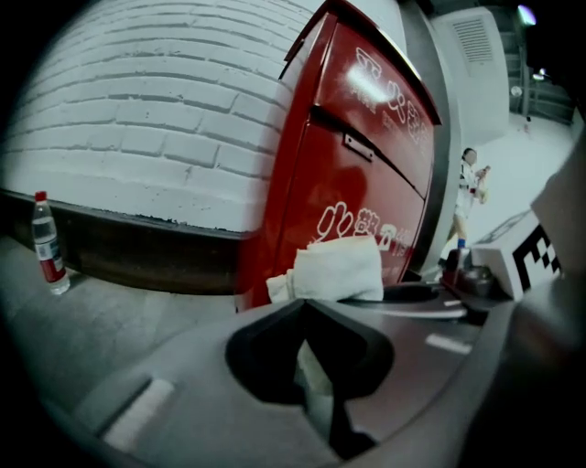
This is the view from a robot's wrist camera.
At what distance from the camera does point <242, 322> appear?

0.068 m

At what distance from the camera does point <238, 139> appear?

0.262 m

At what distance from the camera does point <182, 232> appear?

0.244 m

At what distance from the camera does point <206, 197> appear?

0.269 m

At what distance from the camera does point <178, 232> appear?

0.240 m

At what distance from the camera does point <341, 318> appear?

0.072 m

